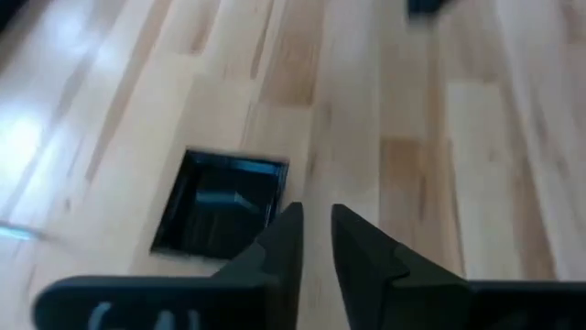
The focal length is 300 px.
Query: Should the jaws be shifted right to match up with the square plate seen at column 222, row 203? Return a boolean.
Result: false
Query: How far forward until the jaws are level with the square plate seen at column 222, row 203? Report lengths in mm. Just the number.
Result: 62
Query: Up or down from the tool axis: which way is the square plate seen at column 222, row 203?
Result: down
